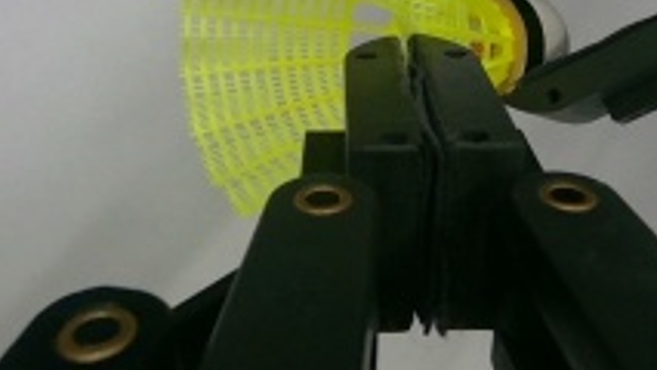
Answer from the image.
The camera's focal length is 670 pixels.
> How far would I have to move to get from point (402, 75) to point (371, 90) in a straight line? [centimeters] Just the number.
1.0
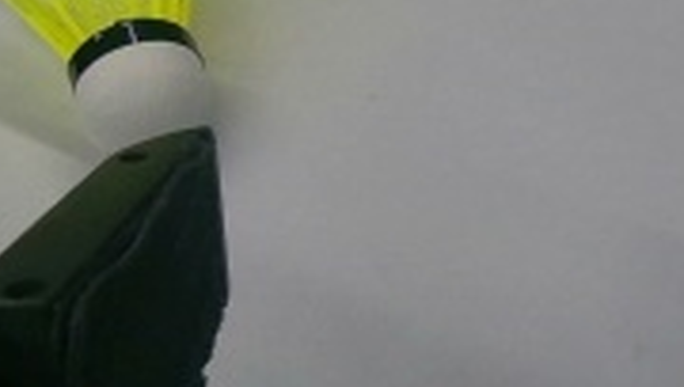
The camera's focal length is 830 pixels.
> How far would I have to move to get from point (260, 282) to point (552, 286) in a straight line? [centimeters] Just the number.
5.4
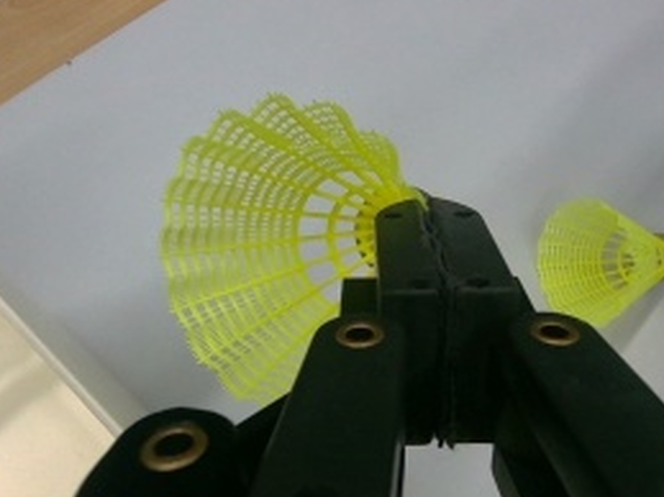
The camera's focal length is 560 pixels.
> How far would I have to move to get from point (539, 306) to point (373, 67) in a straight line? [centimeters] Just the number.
18.7
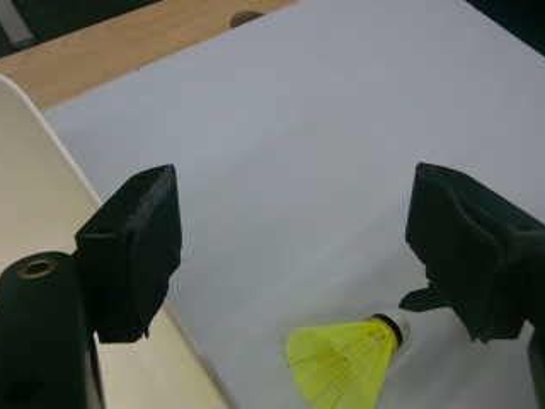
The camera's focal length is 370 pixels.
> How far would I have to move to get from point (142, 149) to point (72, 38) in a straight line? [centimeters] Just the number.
17.7
